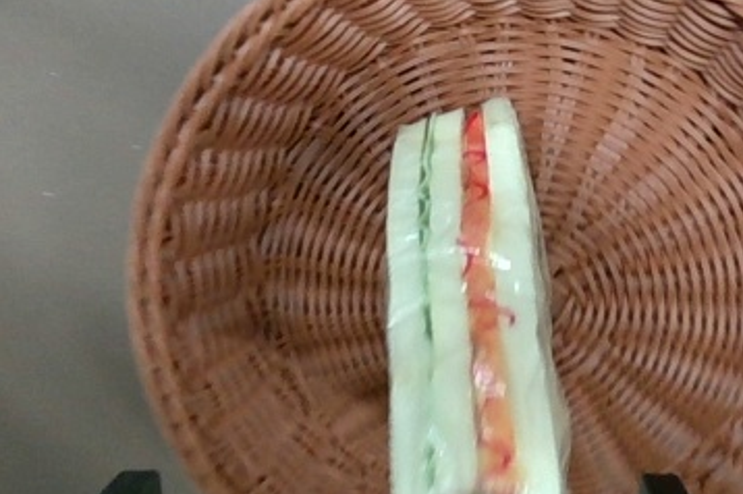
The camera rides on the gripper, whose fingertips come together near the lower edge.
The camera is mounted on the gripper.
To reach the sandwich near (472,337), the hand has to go right.
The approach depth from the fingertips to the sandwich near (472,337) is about 8.7 cm.
